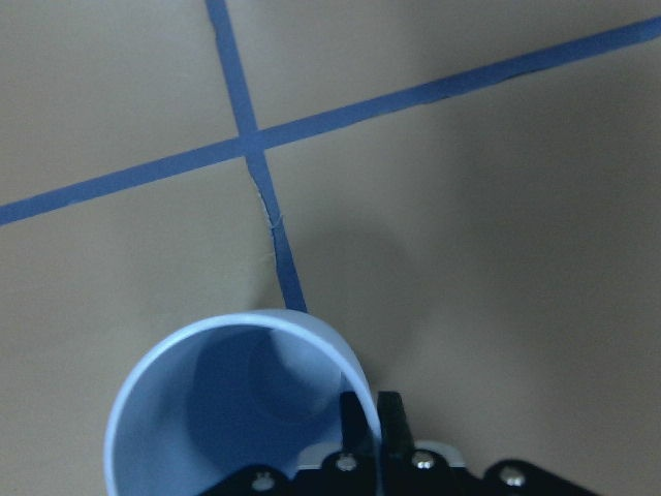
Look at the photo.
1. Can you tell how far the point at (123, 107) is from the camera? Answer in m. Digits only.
0.230
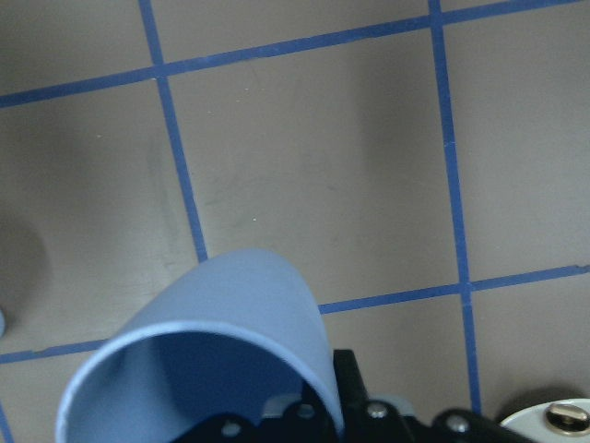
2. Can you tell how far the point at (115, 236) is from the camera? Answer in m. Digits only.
0.388
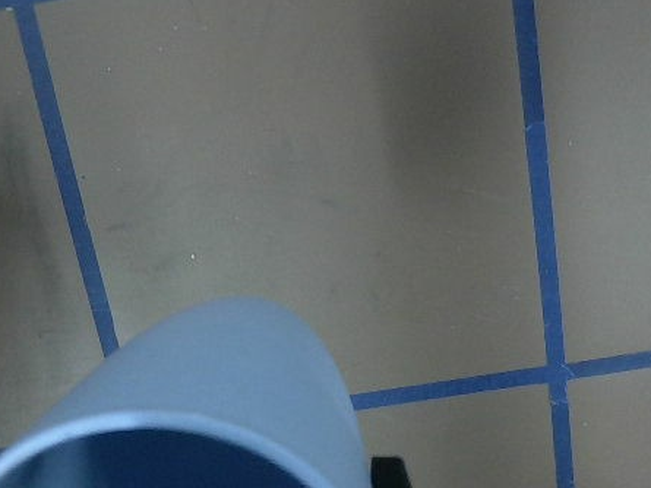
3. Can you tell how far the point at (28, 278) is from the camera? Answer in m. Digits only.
0.350
